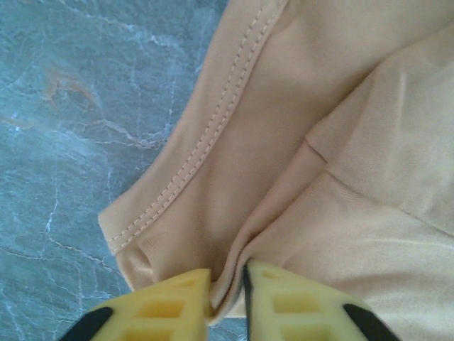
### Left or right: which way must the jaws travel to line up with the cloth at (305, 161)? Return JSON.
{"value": "right"}

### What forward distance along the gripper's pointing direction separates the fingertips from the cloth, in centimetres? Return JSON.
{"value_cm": 1.0}

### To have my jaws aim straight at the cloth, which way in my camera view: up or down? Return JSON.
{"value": "up"}

